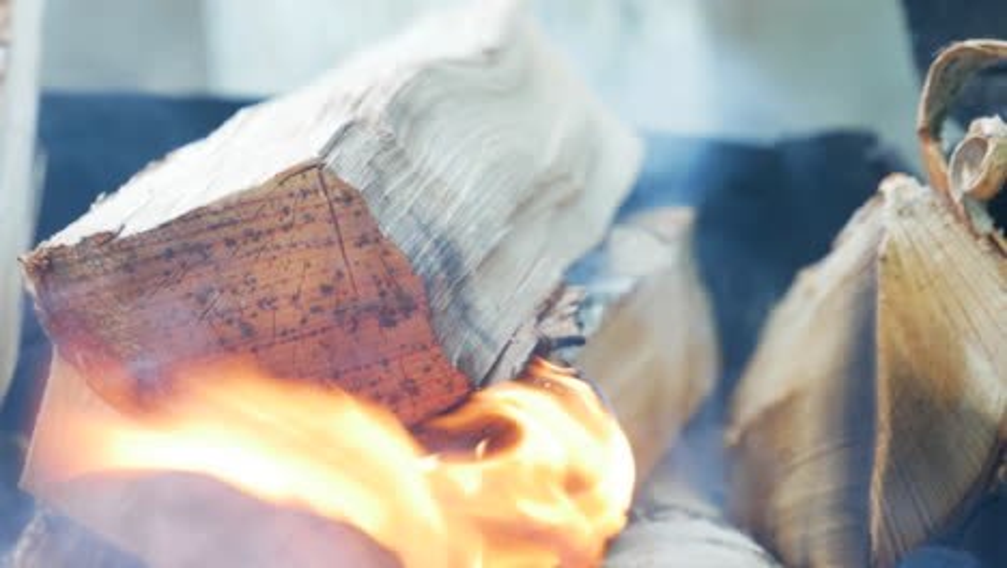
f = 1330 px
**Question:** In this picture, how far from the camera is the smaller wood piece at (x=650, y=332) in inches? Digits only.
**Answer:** 15.6

